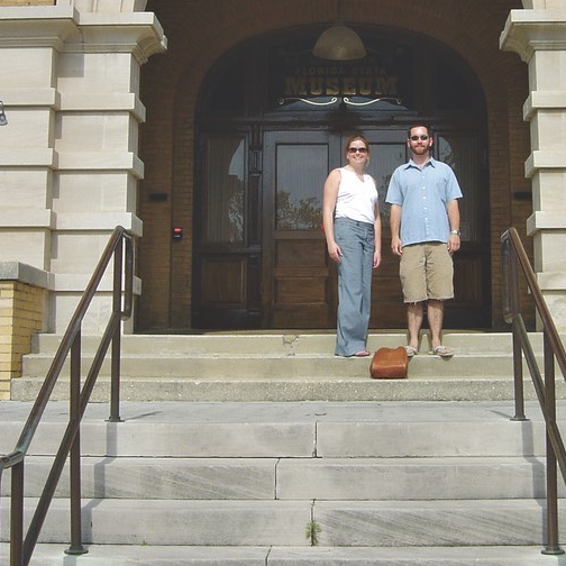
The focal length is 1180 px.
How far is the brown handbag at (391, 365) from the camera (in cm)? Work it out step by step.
Endpoints: (370, 362), (409, 362)
Physical size ≈ 26.4 cm
Apparent size = 409 − 370 = 39 px
Depth = focal length × physical size ÷ apparent size = 1180 × 26.4 ÷ 39 = 798.8 cm
